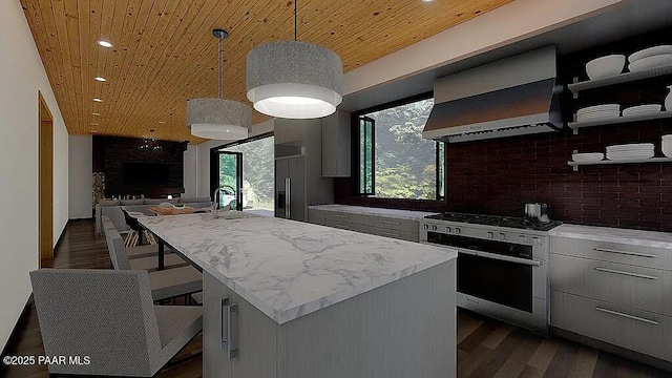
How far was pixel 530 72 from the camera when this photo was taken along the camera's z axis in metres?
2.69

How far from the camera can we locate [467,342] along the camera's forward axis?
2361 mm

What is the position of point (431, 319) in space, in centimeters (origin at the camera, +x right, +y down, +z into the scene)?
(42, 57, 137)

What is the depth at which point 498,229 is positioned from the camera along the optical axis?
8.76 feet

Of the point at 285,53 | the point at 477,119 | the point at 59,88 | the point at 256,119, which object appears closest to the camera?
the point at 285,53

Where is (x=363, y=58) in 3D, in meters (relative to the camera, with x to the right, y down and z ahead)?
(0.33, -1.57, 3.75)

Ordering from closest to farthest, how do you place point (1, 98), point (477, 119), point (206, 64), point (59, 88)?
1. point (1, 98)
2. point (477, 119)
3. point (206, 64)
4. point (59, 88)

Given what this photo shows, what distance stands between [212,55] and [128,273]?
10.4 ft

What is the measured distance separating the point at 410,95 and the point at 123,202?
651 centimetres

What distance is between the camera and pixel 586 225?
2.71 m

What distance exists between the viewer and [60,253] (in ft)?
16.8

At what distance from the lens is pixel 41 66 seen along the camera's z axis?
382 centimetres

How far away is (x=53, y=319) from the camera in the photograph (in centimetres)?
117

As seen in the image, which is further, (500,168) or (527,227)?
(500,168)

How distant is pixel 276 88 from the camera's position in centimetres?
156

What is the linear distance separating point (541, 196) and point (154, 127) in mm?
9035

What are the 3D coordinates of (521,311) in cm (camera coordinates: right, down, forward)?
(150, 99, 254)

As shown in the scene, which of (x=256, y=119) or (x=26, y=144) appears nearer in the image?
(x=26, y=144)

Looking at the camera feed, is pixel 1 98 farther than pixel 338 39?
No

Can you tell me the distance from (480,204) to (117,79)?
516 centimetres

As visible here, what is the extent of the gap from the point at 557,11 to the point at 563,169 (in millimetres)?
1334

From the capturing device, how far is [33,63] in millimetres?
3248

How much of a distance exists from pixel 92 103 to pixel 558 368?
25.2 feet
